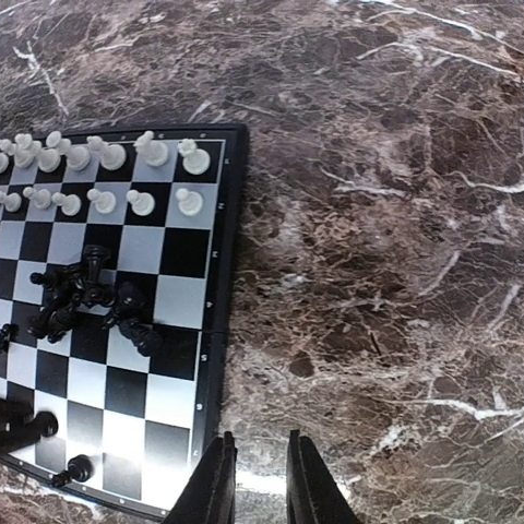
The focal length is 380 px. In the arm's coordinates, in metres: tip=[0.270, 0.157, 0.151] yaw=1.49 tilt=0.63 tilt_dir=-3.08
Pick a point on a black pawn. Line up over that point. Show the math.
Black pawn: at (79, 469)
Where the gripper would land: (284, 383)
Gap right in the image: about -0.140 m
Gap up in the image: about -0.069 m
Image right, in the arm's axes = (cos(yaw), sin(yaw)) = (cos(1.49), sin(1.49)) = (0.081, 0.997)
Image up, in the arm's axes = (-sin(yaw), cos(yaw)) = (-0.997, 0.081)
Move = gap right * image right + gap up * image up = -0.140 * (0.081, 0.997) + (-0.069) * (-0.997, 0.081) = (0.057, -0.145) m
Goal = tip + move = (0.270, 0.157) + (0.057, -0.145) = (0.327, 0.012) m
Distance to move = sqrt(0.057^2 + (-0.145)^2) = 0.156 m
Lined up to begin with (within 0.02 m)? 0.156 >= 0.02, so no
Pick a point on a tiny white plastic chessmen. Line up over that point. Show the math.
Tiny white plastic chessmen: at (103, 199)
Where the gripper would land: (284, 383)
Gap right in the image: about -0.120 m
Gap up in the image: about 0.121 m
Image right, in the arm's axes = (cos(yaw), sin(yaw)) = (cos(1.49), sin(1.49)) = (0.081, 0.997)
Image up, in the arm's axes = (-sin(yaw), cos(yaw)) = (-0.997, 0.081)
Move = gap right * image right + gap up * image up = -0.120 * (0.081, 0.997) + 0.121 * (-0.997, 0.081) = (-0.130, -0.110) m
Goal = tip + move = (0.270, 0.157) + (-0.130, -0.110) = (0.140, 0.047) m
Distance to move = sqrt((-0.130)^2 + (-0.110)^2) = 0.170 m
Lined up to begin with (within 0.02 m)? 0.170 >= 0.02, so no
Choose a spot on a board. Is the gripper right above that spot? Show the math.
Board: at (140, 414)
Where the gripper would land: (284, 383)
Gap right in the image: about -0.093 m
Gap up in the image: about -0.023 m
Image right, in the arm's axes = (cos(yaw), sin(yaw)) = (cos(1.49), sin(1.49)) = (0.081, 0.997)
Image up, in the arm's axes = (-sin(yaw), cos(yaw)) = (-0.997, 0.081)
Move = gap right * image right + gap up * image up = -0.093 * (0.081, 0.997) + (-0.023) * (-0.997, 0.081) = (0.015, -0.095) m
Goal = tip + move = (0.270, 0.157) + (0.015, -0.095) = (0.285, 0.062) m
Distance to move = sqrt(0.015^2 + (-0.095)^2) = 0.096 m
Lined up (within 0.02 m)? 0.096 >= 0.02, so no
